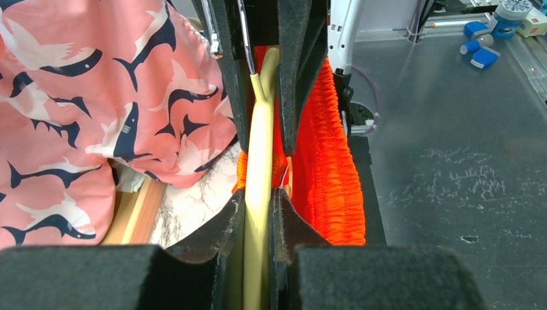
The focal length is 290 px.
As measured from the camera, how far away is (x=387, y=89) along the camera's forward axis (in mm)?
656

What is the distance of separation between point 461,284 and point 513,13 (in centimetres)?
89.7

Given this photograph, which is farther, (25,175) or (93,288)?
(25,175)

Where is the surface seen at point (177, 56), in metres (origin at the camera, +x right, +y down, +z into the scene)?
(-0.134, -0.136, 0.401)

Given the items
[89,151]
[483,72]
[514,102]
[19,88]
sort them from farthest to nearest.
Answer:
[483,72] → [514,102] → [89,151] → [19,88]

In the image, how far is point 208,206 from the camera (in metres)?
0.534

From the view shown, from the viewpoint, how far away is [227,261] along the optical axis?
0.072m

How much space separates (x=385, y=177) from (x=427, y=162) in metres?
0.089

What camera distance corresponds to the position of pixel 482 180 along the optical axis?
1.689 feet

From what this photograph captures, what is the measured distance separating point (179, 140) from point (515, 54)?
792mm

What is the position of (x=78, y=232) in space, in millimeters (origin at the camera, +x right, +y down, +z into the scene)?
(-325, 130, 477)

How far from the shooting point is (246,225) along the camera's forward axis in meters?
0.118

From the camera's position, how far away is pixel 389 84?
664 millimetres

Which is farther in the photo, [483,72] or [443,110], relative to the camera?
[483,72]

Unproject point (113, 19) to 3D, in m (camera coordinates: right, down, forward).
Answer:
(-0.192, -0.161, 0.345)

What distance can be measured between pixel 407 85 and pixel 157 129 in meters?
0.542

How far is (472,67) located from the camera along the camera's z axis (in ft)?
2.197

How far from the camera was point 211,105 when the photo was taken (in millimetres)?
502

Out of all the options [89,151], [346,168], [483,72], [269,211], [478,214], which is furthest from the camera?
[483,72]

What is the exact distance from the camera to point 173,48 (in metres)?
0.390

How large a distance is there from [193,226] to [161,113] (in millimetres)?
208

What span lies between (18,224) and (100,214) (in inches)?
4.88

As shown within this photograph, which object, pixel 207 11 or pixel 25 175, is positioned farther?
pixel 25 175
